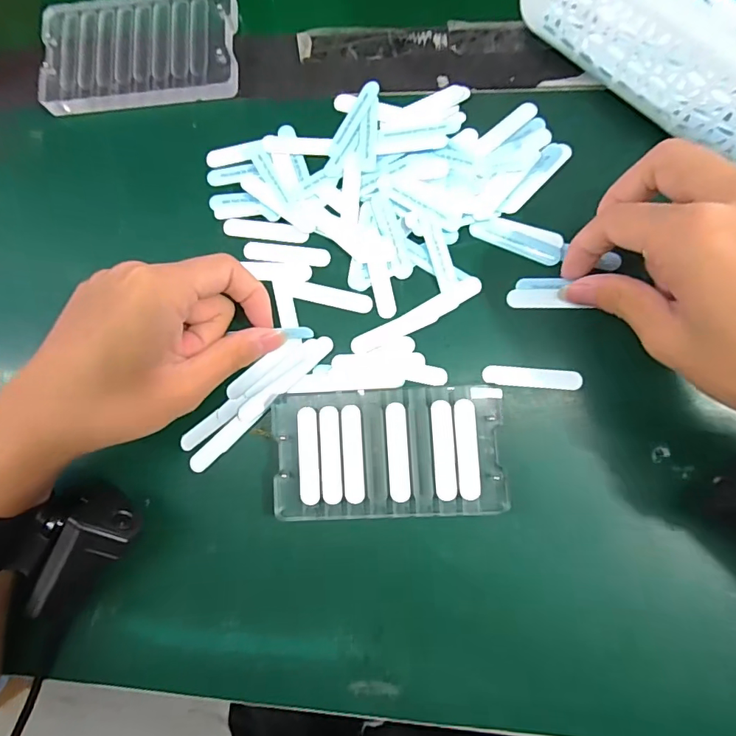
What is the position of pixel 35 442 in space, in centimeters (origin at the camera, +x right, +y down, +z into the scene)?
(-14.1, 3.1, 19.0)

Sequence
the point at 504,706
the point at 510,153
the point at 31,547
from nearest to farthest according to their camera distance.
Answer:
the point at 31,547 < the point at 504,706 < the point at 510,153

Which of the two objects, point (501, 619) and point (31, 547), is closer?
point (31, 547)

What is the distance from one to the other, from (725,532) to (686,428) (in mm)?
54

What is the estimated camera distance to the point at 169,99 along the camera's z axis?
11.12 inches

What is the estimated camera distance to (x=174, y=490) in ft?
0.861

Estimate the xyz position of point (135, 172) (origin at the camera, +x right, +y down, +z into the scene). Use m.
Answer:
(-0.146, -0.122, 0.286)

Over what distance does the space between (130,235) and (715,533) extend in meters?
0.366

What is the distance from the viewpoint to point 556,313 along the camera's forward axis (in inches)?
10.35

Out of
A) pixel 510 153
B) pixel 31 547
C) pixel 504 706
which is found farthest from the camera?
pixel 510 153

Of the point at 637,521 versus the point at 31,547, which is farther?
the point at 637,521

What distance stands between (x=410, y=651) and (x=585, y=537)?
0.111 metres

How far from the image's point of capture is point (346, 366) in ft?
0.863

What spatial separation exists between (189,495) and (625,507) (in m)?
0.239

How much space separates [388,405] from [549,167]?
6.37 inches

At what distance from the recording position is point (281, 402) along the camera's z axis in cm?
25.9

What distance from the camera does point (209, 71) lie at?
27.6 cm

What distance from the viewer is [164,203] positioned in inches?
11.14

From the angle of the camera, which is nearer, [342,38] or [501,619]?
[501,619]

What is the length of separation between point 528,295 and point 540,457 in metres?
0.089

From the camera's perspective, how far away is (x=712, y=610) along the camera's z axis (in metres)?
0.246

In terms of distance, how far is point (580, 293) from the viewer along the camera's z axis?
251 mm

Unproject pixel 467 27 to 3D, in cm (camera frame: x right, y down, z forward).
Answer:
(5.8, -20.1, 28.3)
